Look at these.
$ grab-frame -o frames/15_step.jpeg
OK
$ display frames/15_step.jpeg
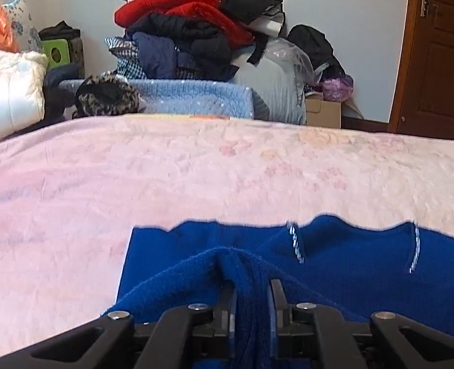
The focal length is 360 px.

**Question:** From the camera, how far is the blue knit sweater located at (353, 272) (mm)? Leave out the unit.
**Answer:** 330

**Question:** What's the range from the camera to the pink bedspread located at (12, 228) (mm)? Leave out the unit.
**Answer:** 382

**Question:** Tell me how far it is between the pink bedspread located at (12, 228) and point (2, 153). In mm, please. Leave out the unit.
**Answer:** 249

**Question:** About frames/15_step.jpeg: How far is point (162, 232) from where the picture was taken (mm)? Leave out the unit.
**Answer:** 348

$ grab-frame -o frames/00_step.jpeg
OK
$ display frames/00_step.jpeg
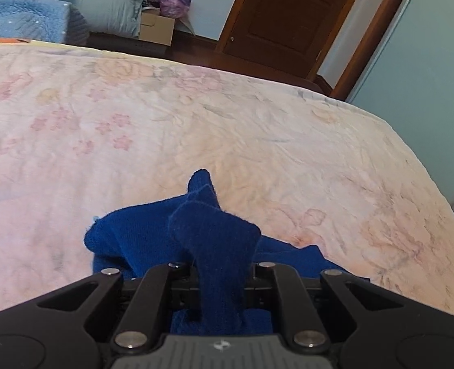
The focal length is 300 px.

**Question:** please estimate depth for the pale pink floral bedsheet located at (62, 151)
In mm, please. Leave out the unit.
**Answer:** 283

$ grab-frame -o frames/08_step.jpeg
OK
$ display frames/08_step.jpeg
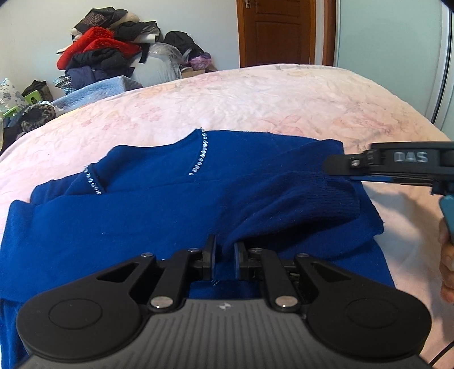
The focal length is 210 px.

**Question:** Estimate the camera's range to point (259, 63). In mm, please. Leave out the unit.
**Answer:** 1928

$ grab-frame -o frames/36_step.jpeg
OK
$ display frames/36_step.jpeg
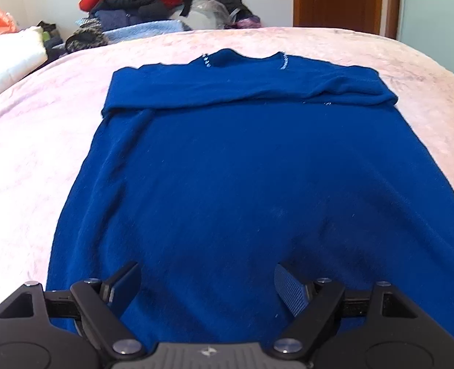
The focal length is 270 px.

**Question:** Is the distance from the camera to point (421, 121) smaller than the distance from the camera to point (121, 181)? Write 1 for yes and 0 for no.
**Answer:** 0

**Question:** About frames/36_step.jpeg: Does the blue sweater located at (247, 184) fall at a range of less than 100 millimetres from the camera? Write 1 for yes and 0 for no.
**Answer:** 0

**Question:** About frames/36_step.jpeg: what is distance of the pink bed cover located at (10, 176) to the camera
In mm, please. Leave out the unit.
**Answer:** 260

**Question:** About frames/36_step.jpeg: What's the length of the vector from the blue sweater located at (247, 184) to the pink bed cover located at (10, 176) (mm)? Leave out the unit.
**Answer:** 288

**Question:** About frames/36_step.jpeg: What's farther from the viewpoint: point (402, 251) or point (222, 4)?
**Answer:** point (222, 4)

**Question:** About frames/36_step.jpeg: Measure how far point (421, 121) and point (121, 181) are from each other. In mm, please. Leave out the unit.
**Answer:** 416

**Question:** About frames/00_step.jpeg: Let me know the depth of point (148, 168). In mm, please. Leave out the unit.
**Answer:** 314

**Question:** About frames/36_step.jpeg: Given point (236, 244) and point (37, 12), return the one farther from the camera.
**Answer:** point (37, 12)

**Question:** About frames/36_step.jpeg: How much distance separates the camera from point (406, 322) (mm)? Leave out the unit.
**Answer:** 60

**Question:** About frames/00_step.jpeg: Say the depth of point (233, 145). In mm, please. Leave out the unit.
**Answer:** 391

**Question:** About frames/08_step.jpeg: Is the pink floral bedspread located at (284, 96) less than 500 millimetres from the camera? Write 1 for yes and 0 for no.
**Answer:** 1

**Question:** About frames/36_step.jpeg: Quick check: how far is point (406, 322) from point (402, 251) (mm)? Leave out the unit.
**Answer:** 133

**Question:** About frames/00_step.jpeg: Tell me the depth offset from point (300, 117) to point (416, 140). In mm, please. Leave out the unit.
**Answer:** 408

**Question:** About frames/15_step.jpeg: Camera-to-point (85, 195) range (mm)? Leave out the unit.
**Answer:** 450

